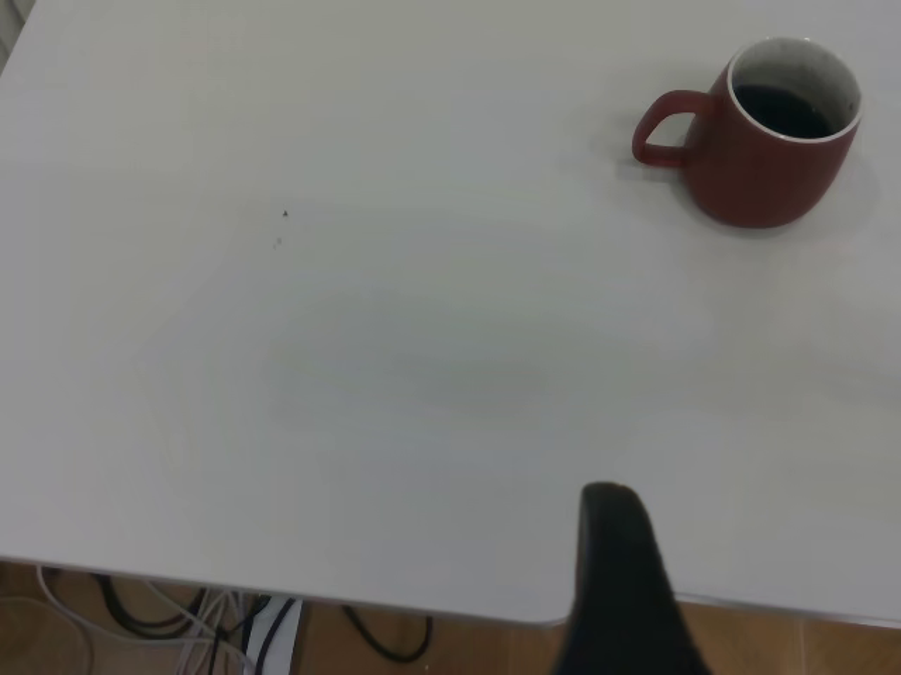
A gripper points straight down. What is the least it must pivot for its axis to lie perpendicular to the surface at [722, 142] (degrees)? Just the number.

89

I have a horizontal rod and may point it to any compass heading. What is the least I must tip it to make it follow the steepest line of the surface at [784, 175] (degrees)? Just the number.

90

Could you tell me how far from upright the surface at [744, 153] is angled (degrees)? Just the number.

1

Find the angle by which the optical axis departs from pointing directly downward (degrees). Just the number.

26

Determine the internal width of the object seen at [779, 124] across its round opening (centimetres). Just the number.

7.3

